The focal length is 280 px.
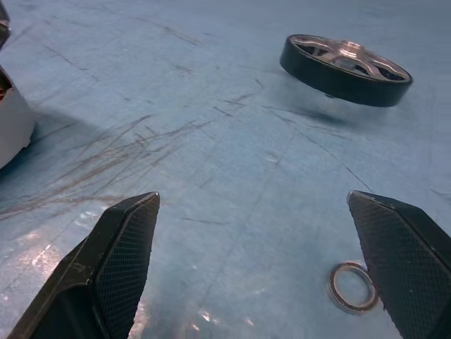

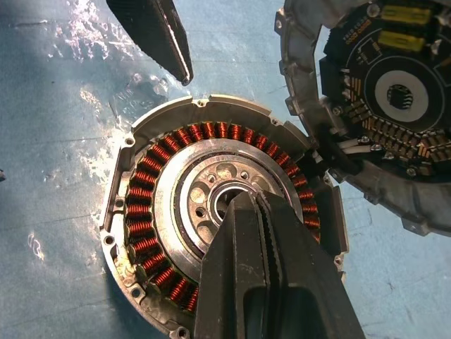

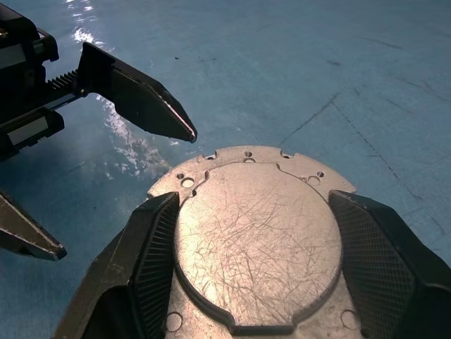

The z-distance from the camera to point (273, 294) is 78 mm.
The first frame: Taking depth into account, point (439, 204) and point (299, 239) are 83 mm apart.
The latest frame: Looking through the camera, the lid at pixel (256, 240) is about 89 mm away.
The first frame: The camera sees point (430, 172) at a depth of 163 mm.
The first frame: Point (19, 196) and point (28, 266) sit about 40 mm from each other.
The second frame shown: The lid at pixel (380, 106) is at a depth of 87 mm.
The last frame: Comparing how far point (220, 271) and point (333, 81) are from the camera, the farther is point (333, 81).
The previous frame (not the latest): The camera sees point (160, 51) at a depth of 108 mm.
